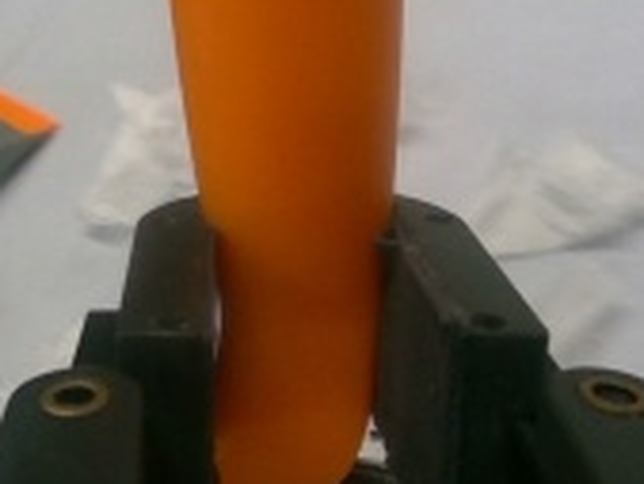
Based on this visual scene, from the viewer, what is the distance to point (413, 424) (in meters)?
0.087

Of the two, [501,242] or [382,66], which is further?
[501,242]

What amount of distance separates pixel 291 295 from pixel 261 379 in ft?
0.036

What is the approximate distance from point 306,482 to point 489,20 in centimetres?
24.1

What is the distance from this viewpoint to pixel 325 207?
3.51 inches

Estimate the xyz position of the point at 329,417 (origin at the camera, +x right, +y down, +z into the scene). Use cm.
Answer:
(0.1, 2.1, 9.9)

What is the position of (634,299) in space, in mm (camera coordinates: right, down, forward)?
(78, 14, 222)

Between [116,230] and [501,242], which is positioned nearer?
[501,242]

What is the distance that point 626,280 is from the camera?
8.89 inches

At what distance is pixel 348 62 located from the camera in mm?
84

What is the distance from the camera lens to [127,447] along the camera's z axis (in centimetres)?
6.4

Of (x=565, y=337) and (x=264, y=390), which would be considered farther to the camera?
(x=565, y=337)

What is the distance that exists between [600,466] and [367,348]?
37mm

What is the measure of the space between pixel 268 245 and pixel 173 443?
0.080 feet

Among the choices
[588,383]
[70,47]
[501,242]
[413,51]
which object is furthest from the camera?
[70,47]

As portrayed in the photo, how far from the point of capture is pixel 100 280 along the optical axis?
329mm

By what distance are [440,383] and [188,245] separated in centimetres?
3.1

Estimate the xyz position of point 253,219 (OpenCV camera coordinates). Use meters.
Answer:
(-0.008, -0.002, 0.089)

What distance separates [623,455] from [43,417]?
0.046m

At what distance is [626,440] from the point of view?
0.069 m

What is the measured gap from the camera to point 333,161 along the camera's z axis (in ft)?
0.288

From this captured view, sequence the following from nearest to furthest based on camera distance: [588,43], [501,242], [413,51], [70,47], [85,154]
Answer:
[501,242], [588,43], [413,51], [85,154], [70,47]

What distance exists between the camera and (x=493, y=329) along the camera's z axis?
78mm
